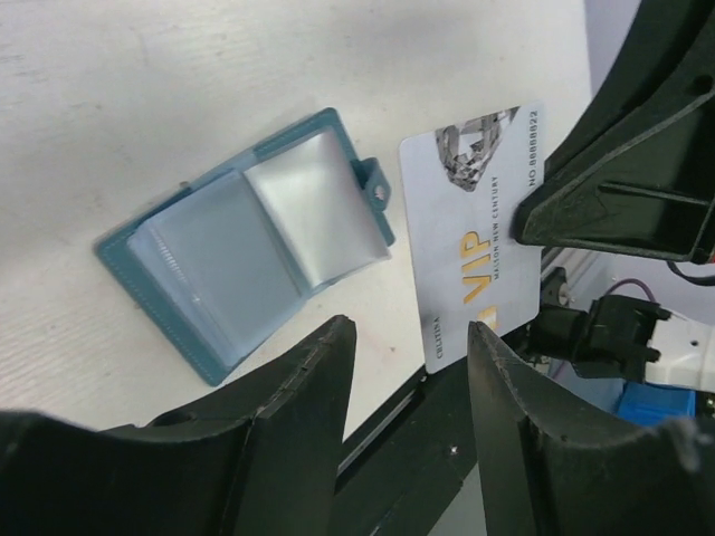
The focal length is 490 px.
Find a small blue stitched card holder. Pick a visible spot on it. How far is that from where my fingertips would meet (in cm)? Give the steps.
Where the fingertips would meet: at (408, 329), depth ≈ 14.9 cm
Small blue stitched card holder: at (272, 228), depth ≈ 29.2 cm
Forward = object depth - fingertip depth = 29.2 - 14.9 = 14.3 cm
Right of the fingertips ≈ -8.7 cm
Down from the fingertips ≈ -4.4 cm
Total distance = sqrt(forward^2 + right^2 + down^2) = sqrt(14.3^2 + (-8.7)^2 + (-4.4)^2) = 17.3 cm
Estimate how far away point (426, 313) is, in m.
0.164
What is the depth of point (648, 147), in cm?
17.3
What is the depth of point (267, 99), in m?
0.296
